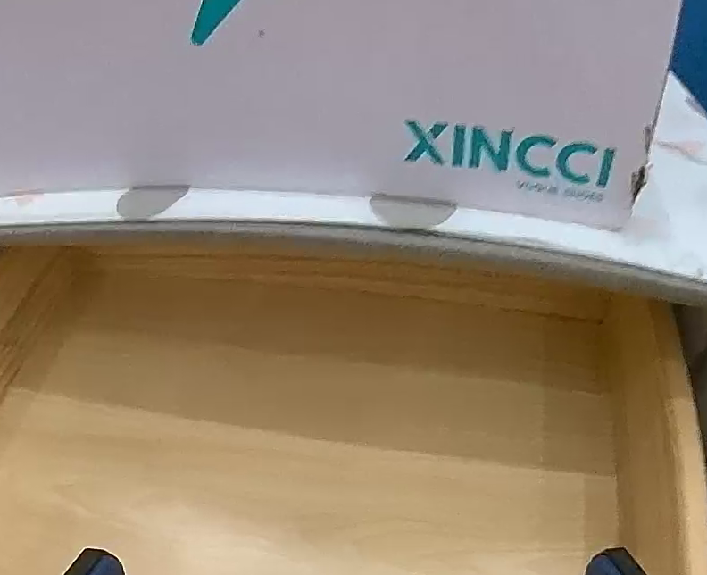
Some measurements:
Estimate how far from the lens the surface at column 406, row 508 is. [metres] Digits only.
0.255
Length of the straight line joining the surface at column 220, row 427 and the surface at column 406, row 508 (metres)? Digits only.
0.113
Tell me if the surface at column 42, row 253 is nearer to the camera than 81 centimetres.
yes
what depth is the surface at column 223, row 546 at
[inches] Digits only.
9.6
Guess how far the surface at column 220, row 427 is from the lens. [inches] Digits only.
11.5
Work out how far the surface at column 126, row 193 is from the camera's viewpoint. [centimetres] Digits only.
22.1
